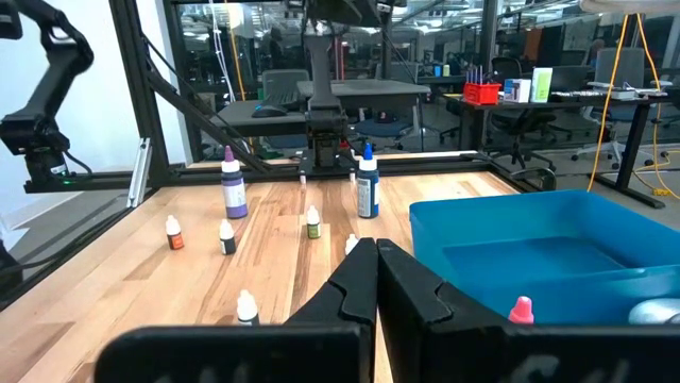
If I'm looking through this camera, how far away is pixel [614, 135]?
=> 3.58 metres.
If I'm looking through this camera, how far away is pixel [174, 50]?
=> 3.14 metres.
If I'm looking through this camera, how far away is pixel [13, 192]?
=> 1.95 metres.
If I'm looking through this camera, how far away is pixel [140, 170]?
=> 0.68 metres.
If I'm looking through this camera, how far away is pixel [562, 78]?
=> 2.78 metres.
